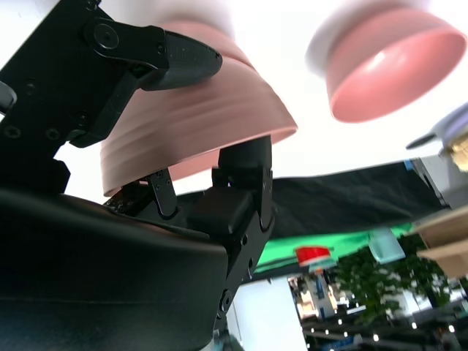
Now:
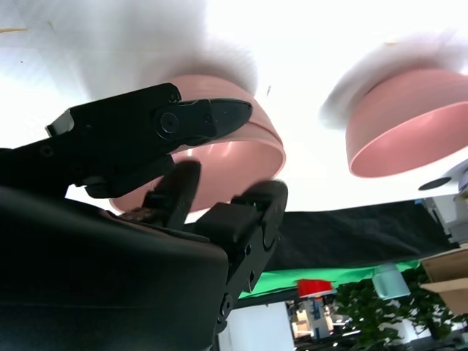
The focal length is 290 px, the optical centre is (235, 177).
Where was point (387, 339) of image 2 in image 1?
[388, 311]
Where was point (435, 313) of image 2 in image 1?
[434, 282]
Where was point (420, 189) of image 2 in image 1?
[407, 147]
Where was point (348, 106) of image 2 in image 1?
[327, 55]
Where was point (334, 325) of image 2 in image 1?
[338, 304]
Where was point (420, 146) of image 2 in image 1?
[397, 91]
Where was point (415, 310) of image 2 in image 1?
[415, 281]
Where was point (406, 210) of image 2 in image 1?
[397, 175]
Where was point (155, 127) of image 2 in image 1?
moved
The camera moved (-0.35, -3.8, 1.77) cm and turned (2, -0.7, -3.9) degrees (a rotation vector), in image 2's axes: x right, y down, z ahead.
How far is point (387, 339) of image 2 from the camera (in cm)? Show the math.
Match in image 1: (388, 311)
Lens distortion: small
Without the rotation = (388, 311) rotated by (-2, 0.7, 3.9) degrees = (385, 335)
Shift in y = 335 - 339 = -4 px, too small to triangulate
Depth ≈ 337.3 cm
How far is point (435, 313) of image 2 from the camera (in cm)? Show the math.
Match in image 1: (434, 282)
Lens distortion: small
Without the rotation = (434, 282) rotated by (-2, 0.7, 3.9) degrees = (434, 308)
Shift in y = 308 - 313 = -5 px, too small to triangulate
Depth ≈ 346.4 cm
